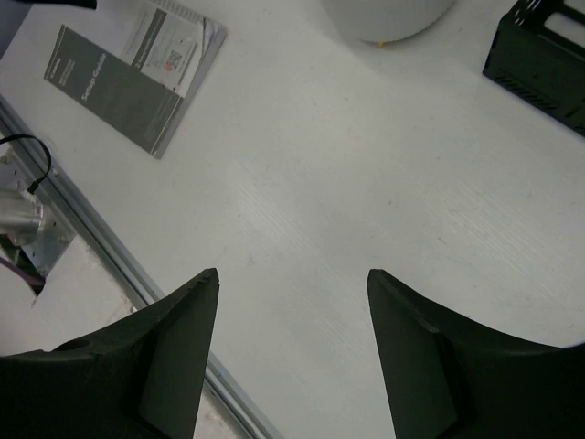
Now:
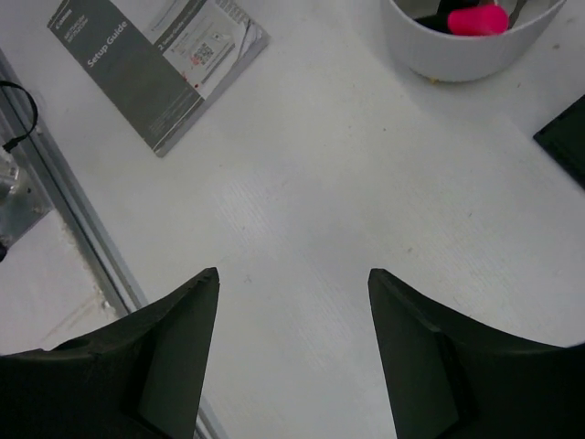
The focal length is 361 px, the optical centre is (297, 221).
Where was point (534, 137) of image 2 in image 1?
[483, 73]
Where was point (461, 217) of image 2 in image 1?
[430, 162]
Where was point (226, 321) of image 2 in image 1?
[239, 302]
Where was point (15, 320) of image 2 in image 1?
[61, 338]
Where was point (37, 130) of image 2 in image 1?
[54, 172]
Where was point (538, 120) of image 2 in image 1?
[484, 56]
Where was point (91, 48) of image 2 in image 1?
[82, 84]
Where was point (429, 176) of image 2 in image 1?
[394, 132]
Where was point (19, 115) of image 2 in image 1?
[37, 161]
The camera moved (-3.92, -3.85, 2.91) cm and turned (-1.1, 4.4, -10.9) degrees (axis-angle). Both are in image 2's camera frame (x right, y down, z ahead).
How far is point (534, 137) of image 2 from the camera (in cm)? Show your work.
Same point in image 1: (483, 73)
Lens distortion: small
With the camera's turn undone = (483, 73) rotated by (1.1, -4.4, 10.9) degrees = (475, 105)
Shift in x = 475 − 534 = -59 px
Pixels from centre = 475 − 297 = 178 px
Depth = (focal length × move right − pixels from centre × move ahead) / shift = (361 × (-3.92) − 178 × 2.91) / (-59) = (-1415.12 − 517.98) / (-59) = -1933.1 / (-59) = 32.8 cm
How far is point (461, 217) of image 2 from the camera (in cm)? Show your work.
Same point in image 1: (430, 162)
Lens distortion: small
With the camera's turn undone = (430, 162) rotated by (1.1, -4.4, 10.9) degrees = (409, 180)
Shift in x = 409 − 461 = -52 px
Pixels from centre = 409 − 297 = 112 px
Depth = (focal length × move right − pixels from centre × move ahead) / shift = (361 × (-3.92) − 112 × 2.91) / (-52) = (-1415.12 − 325.92) / (-52) = -1741.04 / (-52) = 33.5 cm
